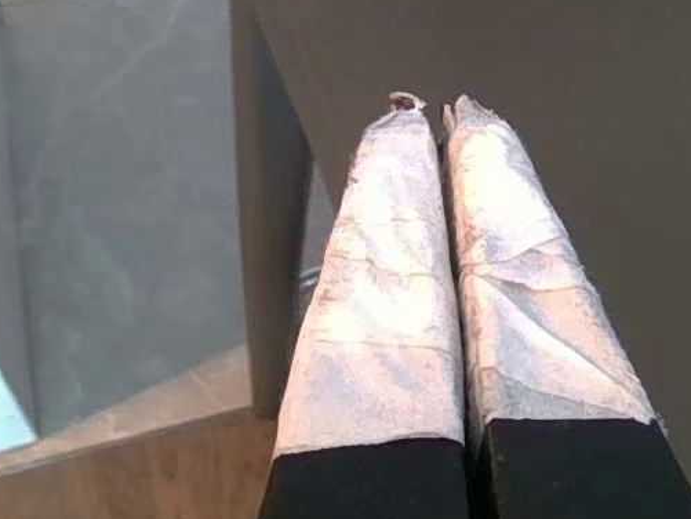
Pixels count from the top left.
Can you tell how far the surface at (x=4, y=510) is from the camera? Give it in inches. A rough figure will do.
31 inches or so.

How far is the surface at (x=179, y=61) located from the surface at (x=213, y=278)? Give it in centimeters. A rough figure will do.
That's roughly 32 centimeters.

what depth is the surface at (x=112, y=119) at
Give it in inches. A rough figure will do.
Roughly 40 inches from the viewpoint.

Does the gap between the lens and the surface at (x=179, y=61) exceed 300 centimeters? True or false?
False

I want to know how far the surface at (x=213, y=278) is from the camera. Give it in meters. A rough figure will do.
Roughly 0.91 meters.

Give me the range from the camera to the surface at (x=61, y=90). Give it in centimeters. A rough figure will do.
Roughly 104 centimeters from the viewpoint.

